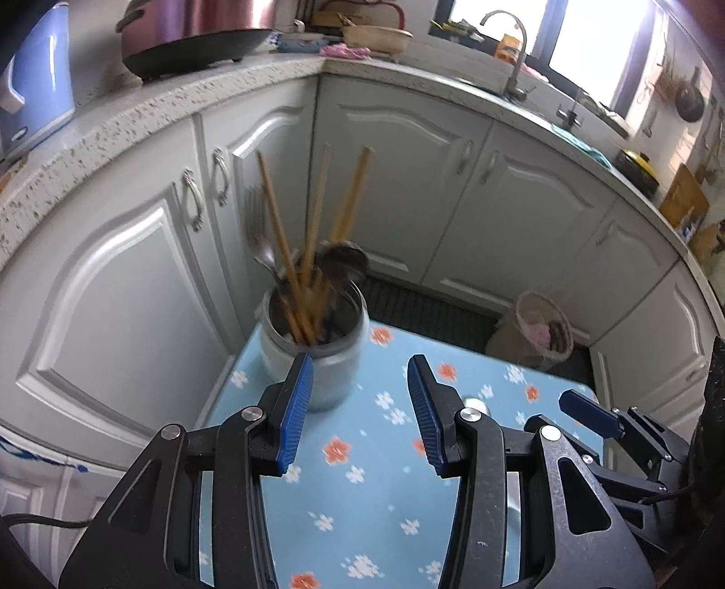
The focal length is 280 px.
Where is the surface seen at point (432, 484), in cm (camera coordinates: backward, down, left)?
(-25.0, 20.8, -8.2)

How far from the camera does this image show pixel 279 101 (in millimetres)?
455

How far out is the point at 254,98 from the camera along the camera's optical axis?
375mm

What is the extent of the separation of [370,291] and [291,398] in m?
0.984

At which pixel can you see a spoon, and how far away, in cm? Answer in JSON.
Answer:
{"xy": [345, 263], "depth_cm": 21.6}

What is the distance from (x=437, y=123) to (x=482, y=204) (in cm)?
26.9

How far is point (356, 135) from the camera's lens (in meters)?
0.670

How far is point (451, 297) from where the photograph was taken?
1053 mm

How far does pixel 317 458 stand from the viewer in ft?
0.834

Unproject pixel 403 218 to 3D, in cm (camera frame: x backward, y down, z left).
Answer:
(-83.9, -24.4, -14.0)

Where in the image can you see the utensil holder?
[317,358]

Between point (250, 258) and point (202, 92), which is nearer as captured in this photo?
point (202, 92)

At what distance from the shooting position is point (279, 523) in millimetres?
202

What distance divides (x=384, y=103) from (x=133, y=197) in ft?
1.979

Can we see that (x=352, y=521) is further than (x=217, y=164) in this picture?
No

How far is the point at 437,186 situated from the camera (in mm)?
724

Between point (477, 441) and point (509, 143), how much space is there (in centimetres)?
74.2

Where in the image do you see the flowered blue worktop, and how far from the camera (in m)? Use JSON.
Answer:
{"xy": [363, 490], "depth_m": 0.240}

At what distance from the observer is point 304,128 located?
632 mm

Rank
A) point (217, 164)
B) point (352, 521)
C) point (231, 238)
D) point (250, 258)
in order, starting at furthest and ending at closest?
1. point (250, 258)
2. point (231, 238)
3. point (217, 164)
4. point (352, 521)
